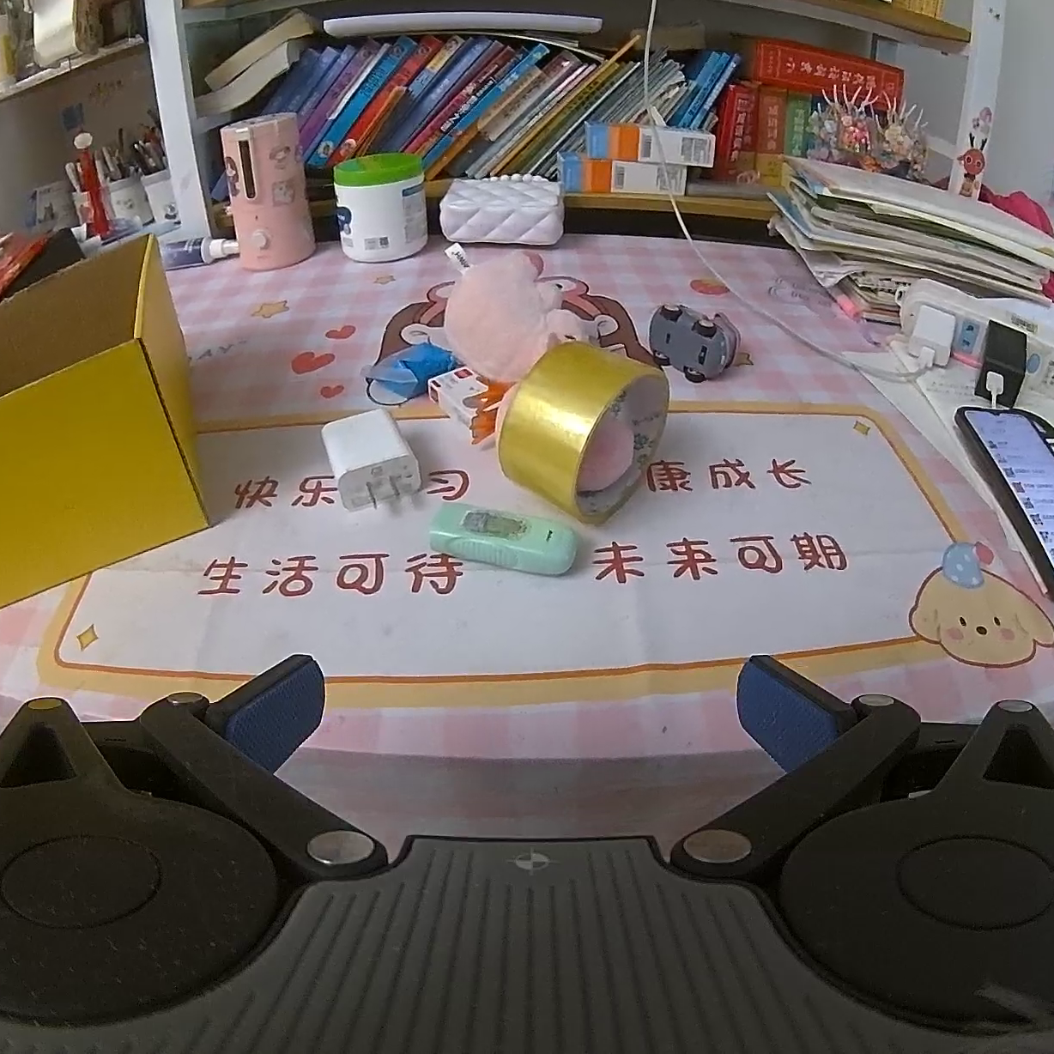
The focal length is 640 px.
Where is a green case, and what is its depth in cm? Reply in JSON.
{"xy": [504, 537], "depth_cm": 29.4}
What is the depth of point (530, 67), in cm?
61.1
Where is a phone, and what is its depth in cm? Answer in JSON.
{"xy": [1040, 492], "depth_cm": 31.1}
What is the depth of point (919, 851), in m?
0.049
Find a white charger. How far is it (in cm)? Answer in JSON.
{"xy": [371, 460], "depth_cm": 32.5}
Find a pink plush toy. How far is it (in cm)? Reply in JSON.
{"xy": [499, 316], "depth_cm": 38.1}
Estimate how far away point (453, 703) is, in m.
0.252
